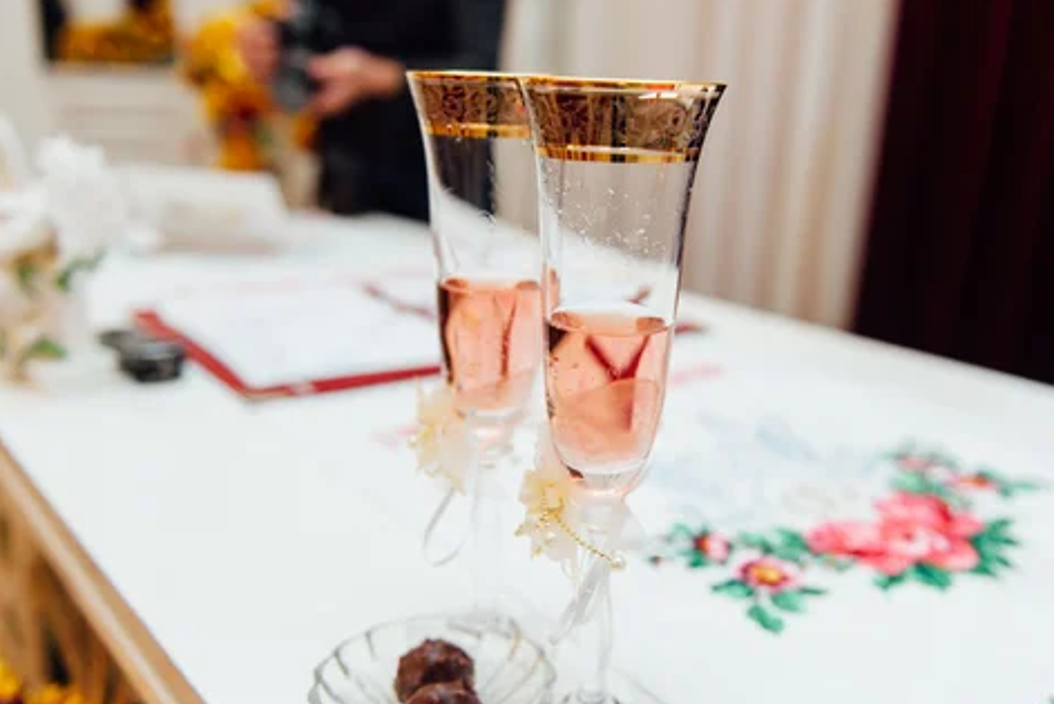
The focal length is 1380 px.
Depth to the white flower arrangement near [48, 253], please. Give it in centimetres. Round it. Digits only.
98
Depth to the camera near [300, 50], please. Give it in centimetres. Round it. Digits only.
152
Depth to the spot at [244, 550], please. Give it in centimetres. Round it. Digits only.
74
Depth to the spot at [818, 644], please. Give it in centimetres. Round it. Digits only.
68
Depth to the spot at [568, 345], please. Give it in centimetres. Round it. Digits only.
57
